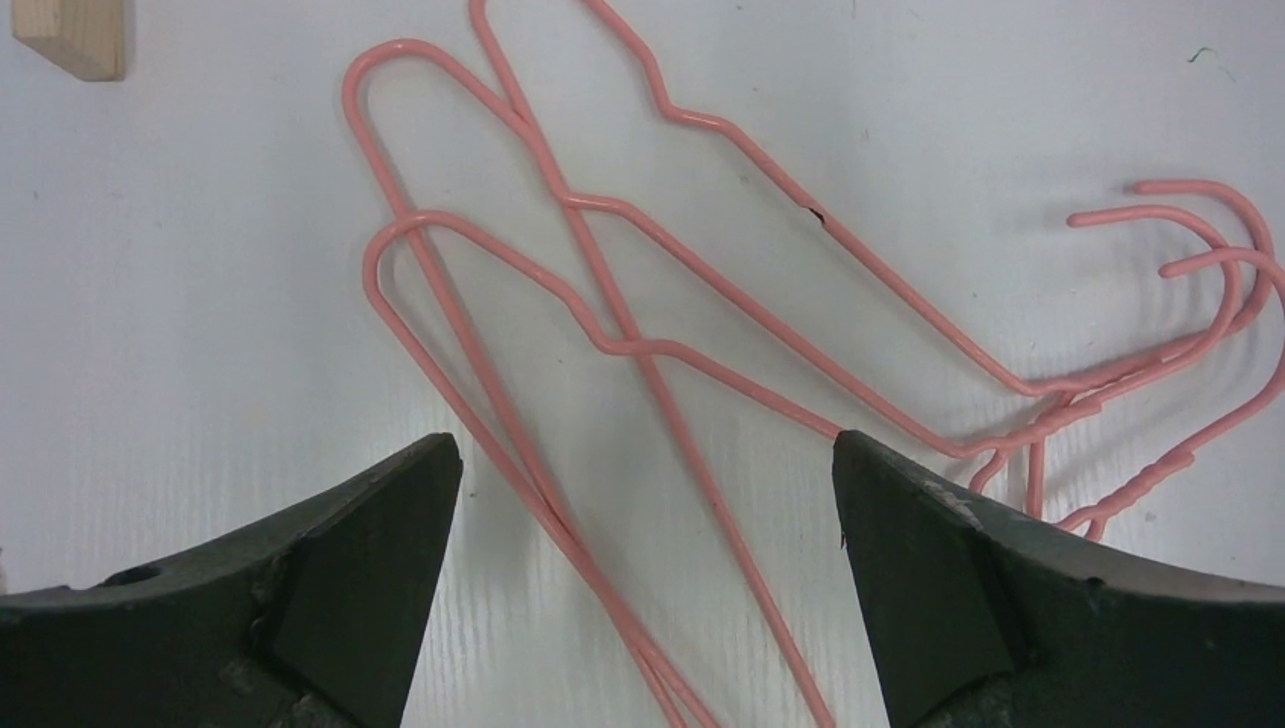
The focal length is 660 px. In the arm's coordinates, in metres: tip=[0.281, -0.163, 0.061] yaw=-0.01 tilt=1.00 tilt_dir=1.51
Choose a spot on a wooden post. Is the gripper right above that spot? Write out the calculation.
Wooden post: pixel (87, 38)
Going straight down, the gripper lands at: (633, 447)
Error right in the image ≈ -0.155 m
Error up in the image ≈ 0.116 m
Image right, in the arm's axes = (cos(yaw), sin(yaw)) = (cos(-0.01), sin(-0.01)) = (1.000, -0.010)
Image up, in the arm's axes = (-sin(yaw), cos(yaw)) = (0.010, 1.000)
Move = error right * image right + error up * image up = -0.155 * (1.000, -0.010) + 0.116 * (0.010, 1.000) = (-0.154, 0.118) m
Target = tip + move = (0.281, -0.163) + (-0.154, 0.118) = (0.127, -0.045) m
Length of the move = sqrt((-0.154)^2 + 0.118^2) = 0.194 m
Lined up (within 0.02 m)? 0.194 >= 0.02, so no
